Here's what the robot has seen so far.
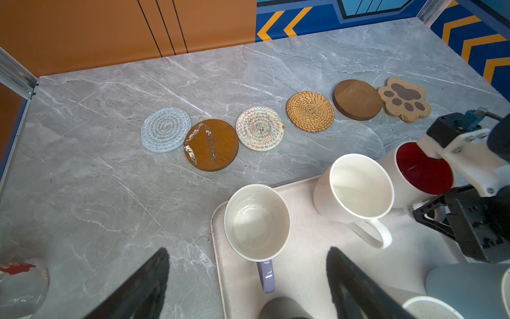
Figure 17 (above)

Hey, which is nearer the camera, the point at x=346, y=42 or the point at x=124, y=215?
point at x=124, y=215

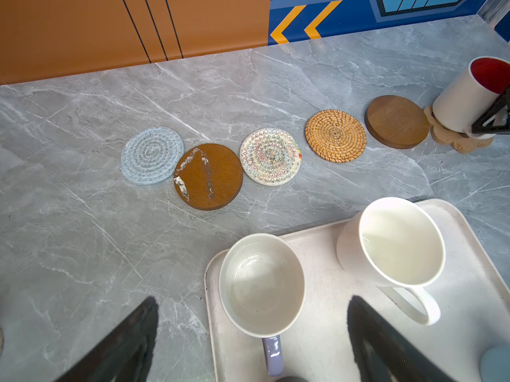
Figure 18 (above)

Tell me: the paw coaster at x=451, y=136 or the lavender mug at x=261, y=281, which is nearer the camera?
lavender mug

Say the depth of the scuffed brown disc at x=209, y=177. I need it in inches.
13.4

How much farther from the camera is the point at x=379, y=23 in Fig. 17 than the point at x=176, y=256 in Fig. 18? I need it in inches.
10.1

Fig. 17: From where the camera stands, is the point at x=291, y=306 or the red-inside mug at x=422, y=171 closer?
point at x=291, y=306

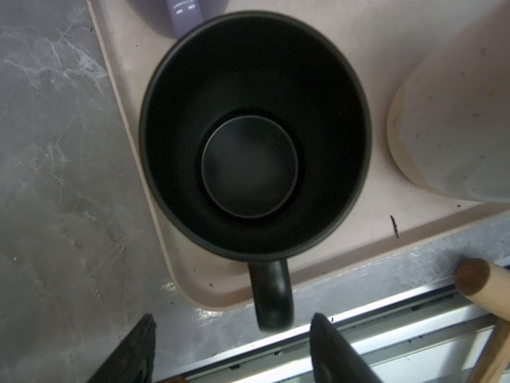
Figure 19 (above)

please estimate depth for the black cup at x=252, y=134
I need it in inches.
6.7

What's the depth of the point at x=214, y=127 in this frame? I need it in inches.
6.4

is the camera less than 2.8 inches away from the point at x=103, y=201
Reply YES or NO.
NO

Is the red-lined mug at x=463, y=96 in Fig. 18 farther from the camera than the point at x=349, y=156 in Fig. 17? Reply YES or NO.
YES

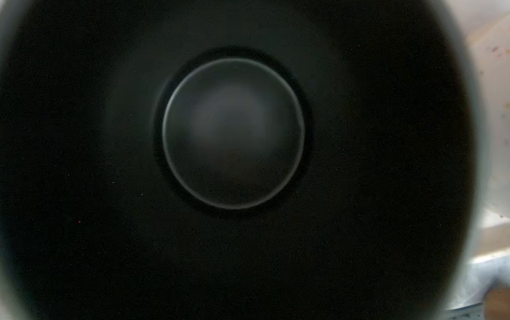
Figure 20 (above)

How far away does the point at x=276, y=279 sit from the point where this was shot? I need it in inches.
3.5

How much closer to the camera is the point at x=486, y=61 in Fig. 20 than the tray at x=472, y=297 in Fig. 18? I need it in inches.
7.4

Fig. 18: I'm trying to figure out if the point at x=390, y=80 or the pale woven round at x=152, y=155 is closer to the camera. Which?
pale woven round at x=152, y=155

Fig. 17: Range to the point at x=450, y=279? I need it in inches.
9.5

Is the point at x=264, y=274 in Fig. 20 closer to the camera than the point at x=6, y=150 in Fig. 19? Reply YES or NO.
YES

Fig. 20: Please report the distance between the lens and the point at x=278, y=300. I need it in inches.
3.2

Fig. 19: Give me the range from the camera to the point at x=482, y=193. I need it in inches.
5.1

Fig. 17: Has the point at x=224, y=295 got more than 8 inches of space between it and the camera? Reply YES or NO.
YES

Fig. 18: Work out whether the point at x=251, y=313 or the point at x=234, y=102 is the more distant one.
point at x=234, y=102

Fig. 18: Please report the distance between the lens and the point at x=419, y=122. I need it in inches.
15.3

